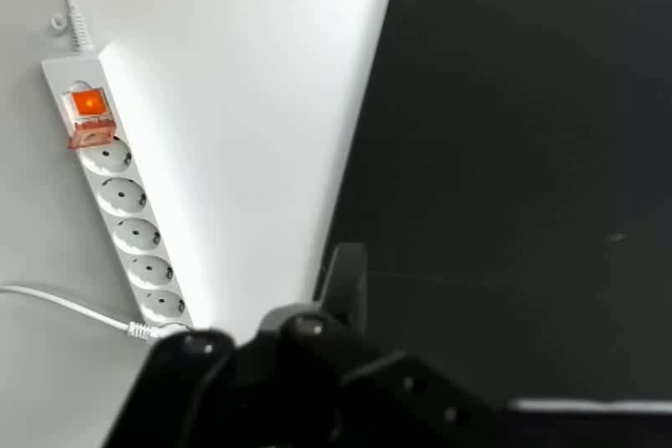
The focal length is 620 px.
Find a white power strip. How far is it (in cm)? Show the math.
Location: (77, 82)
Opposite edges: (97, 200), (143, 184)
Size in pixels = √((143 − 97)² + (200 − 184)²) = 49 px
True size ≈ 4.3 cm
Depth = focal length × true size / size in pixels = 620 × 4.3 / 49 = 54.4 cm
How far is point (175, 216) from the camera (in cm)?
60.9
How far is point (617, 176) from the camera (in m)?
0.686
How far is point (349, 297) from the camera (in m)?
0.128
